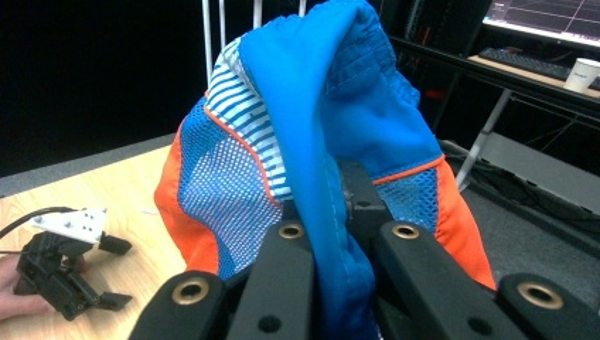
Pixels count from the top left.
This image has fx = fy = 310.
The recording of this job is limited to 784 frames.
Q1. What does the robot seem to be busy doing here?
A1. Handling a piece of fabric

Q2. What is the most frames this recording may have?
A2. The recording may have at most 784 frames.

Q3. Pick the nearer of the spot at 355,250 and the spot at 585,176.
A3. The spot at 355,250.

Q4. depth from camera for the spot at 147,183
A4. Approx. 625 millimeters.

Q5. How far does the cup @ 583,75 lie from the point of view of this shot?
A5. Approx. 974 millimeters.

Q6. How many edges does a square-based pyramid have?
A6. A square-based pyramid has eight edges.

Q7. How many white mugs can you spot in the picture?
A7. There is one white mug.

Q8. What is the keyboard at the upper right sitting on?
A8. A desk

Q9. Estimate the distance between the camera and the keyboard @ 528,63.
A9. Approx. 1178 millimeters.

